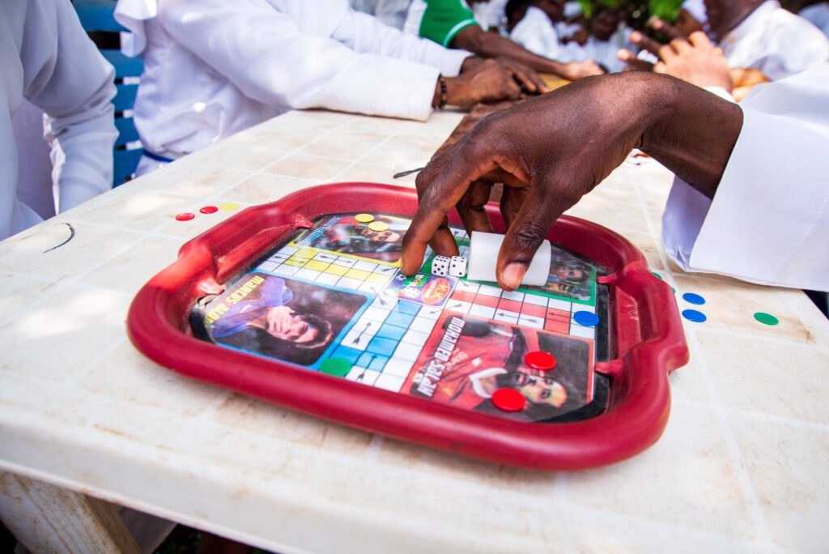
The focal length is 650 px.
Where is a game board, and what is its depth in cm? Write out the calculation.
Pixel: (419, 330)
Edge pixels: (146, 287), (681, 362)
Span in pixels = √((681 - 146)² + (362 - 287)²) = 540 px
Real span ≈ 40.2 cm
Distance = focal length × real span / span in pixels = 650 × 40.2 / 540 = 48.4 cm
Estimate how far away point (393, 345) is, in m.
0.472
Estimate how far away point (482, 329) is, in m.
0.500
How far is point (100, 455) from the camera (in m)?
0.396
